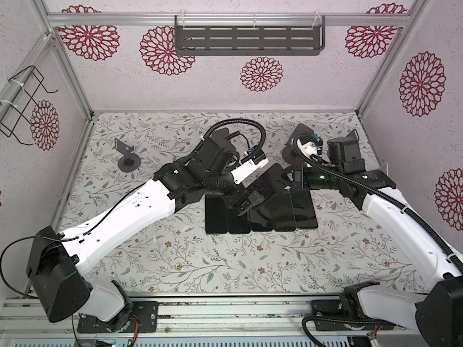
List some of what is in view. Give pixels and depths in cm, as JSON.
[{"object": "black phone on purple stand", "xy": [217, 219], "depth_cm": 92.6}, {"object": "far left grey stand", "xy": [130, 162], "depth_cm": 106.4}]
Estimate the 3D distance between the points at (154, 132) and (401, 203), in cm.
88.8
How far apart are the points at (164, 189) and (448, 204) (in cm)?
83.9
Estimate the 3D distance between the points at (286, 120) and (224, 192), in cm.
67.8
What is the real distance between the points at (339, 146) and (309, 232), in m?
0.384
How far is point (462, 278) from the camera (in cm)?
41.6
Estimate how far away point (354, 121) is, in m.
1.224
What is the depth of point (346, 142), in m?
0.623
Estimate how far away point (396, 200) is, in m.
0.531
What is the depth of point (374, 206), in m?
0.542
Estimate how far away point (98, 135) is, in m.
1.168
